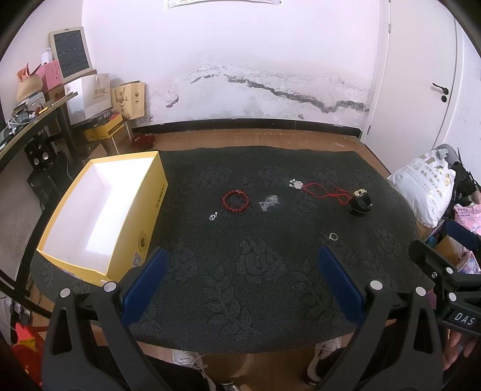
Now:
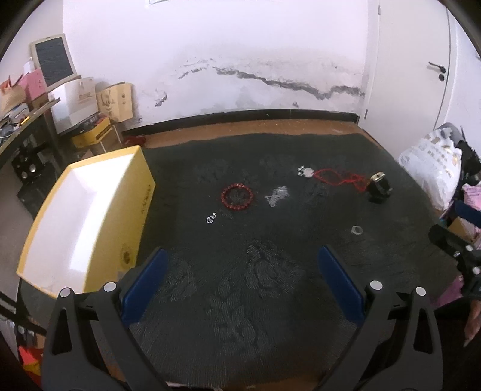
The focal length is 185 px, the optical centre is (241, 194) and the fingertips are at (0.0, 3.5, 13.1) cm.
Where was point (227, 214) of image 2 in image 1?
[226, 214]
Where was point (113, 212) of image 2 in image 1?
[136, 206]
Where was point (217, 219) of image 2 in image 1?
[218, 217]
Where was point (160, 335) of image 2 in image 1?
[163, 306]
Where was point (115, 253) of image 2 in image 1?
[134, 239]
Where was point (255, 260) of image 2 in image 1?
[246, 252]
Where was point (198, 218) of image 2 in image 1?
[202, 215]
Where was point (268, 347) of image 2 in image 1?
[249, 321]
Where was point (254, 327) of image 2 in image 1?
[240, 304]
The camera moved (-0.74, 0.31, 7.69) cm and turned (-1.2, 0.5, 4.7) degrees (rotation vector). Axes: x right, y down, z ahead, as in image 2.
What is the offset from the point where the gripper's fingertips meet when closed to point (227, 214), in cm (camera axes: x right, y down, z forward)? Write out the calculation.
In image 1: (226, 214)
Lens distortion: small
Without the rotation = (226, 214) rotated by (1.2, -0.5, -4.7) degrees = (226, 211)
Shift in y = 211 - 214 = -3 px, too small to triangulate
Estimated depth ≈ 33.6 cm
Right of the camera = (x - centre x) · depth / focal length = (227 - 241) · 33.6 / 185 = -2.5 cm
Down from the camera = (y - centre y) · depth / focal length = (214 - 194) · 33.6 / 185 = 3.6 cm
From the fingertips = (right, down, depth) - fingertips = (-2.5, 3.6, 33.6) - (0.0, 3.5, 13.1) = (-2.5, 0.1, 20.5) cm
Between the fingers? no
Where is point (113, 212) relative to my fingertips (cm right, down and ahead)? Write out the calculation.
In image 1: (136, 206)
Lens distortion: too large to triangulate
Estimated depth ≈ 22.1 cm
Right of the camera ≈ -18.7 cm
Down from the camera ≈ 2.6 cm
From the fingertips = (right, down, depth) - fingertips = (-18.7, 2.6, 22.1) - (0.0, 3.5, 13.1) = (-18.7, -0.9, 9.0) cm
Between the fingers? no
